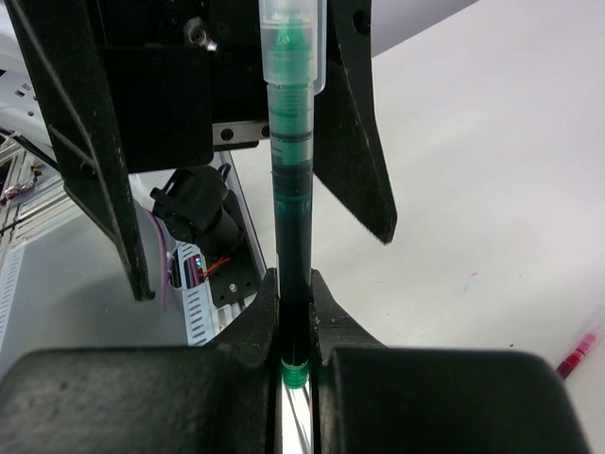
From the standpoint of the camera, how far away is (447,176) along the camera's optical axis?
0.482 m

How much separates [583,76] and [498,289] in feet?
1.112

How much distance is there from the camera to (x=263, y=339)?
0.269 feet

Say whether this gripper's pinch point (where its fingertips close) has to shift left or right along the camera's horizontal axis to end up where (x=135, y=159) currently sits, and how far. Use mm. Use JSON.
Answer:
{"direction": "left", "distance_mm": 65}

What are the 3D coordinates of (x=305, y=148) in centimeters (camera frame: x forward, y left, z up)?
(8.9, -0.1, 1.9)

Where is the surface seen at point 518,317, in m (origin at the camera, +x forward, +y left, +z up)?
(0.362, -0.215, -0.088)

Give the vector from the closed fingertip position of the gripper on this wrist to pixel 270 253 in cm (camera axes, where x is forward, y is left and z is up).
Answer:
(36.7, 4.0, -1.6)

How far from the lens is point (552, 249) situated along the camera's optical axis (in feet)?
1.265

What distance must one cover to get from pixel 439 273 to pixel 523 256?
0.088 m

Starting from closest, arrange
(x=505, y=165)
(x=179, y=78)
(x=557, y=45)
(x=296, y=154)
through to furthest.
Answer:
(x=296, y=154) → (x=179, y=78) → (x=505, y=165) → (x=557, y=45)

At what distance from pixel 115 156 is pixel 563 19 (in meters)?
0.719

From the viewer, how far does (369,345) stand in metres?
0.074

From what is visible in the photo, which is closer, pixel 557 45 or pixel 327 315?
pixel 327 315

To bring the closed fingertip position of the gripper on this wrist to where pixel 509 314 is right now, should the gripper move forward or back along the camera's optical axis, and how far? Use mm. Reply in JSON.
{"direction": "forward", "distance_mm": 217}

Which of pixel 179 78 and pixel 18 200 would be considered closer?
pixel 179 78

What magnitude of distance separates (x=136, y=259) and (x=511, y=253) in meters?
0.407

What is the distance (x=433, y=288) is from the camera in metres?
0.409

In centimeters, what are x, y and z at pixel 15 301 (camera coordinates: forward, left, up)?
(65.7, 51.3, -13.2)

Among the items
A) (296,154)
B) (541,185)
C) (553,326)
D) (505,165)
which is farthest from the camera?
(505,165)

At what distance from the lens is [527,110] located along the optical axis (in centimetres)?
49.4

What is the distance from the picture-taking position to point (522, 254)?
15.50 inches

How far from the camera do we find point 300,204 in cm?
9.5

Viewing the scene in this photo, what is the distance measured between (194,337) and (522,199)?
0.439 metres

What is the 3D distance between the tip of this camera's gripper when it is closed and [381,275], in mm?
308

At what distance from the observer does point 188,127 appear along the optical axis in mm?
153

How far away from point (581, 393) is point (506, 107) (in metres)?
0.370

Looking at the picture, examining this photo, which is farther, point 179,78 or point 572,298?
point 572,298
